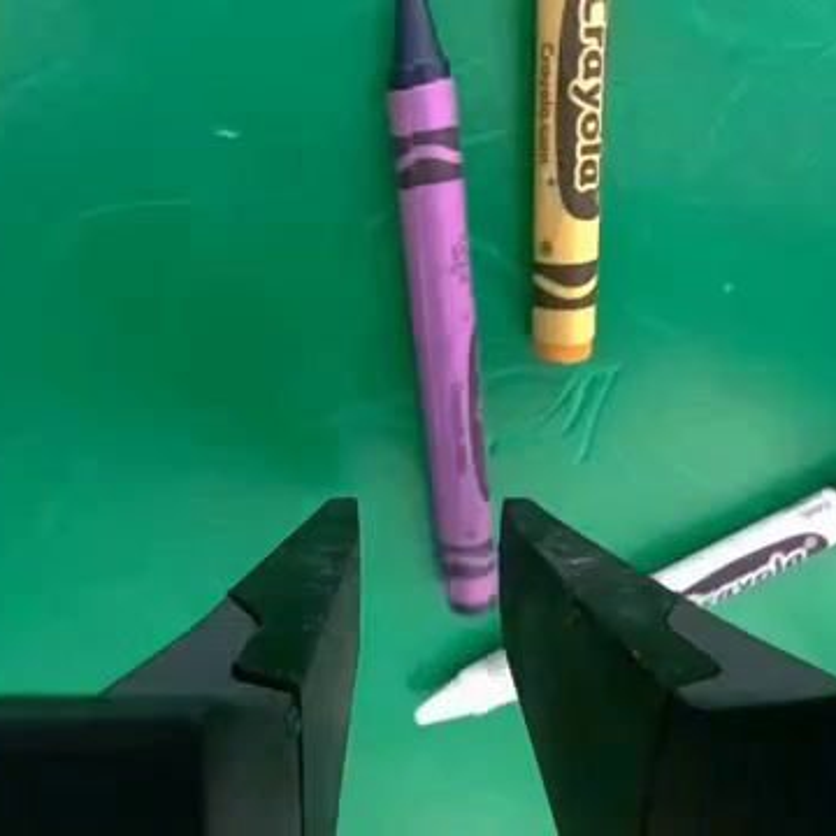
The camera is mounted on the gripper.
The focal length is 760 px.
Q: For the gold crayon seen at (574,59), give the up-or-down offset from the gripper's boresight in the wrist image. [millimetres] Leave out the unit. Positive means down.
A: -64
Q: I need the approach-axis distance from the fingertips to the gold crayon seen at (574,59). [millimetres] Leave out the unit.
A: 8
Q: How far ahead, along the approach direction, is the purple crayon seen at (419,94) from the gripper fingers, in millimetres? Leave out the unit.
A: 7
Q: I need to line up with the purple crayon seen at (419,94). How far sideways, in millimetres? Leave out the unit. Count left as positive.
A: 4
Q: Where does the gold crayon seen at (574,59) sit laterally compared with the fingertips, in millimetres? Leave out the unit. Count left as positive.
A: -15
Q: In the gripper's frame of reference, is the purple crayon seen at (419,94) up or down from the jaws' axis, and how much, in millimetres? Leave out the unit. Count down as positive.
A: -60
